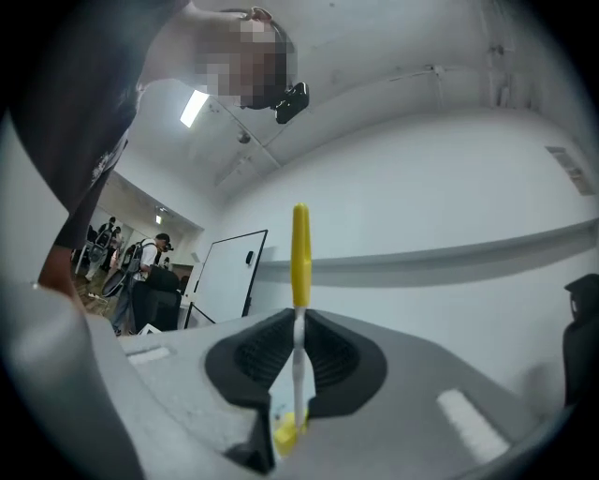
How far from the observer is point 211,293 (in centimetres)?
145.7

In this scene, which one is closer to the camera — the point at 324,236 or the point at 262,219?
the point at 324,236

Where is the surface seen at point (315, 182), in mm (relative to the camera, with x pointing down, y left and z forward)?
(-648, -178, 1568)

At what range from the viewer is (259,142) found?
2.114m

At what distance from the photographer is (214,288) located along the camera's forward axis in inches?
57.52

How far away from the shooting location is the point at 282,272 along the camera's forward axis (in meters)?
1.450

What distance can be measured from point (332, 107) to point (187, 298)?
10.673 ft

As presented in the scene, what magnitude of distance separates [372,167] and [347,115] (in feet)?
3.385

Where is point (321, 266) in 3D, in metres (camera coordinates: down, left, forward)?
(0.247, -0.185, 1.229)

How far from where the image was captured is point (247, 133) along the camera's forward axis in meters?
1.789

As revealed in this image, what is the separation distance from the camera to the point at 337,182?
53.63 inches

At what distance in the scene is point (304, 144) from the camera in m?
2.016

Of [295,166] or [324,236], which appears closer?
[324,236]

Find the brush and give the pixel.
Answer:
(300, 248)

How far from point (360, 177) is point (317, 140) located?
1207 mm

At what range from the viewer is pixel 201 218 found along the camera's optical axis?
282.4 cm

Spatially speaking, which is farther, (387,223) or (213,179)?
(213,179)

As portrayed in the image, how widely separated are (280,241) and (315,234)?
407mm
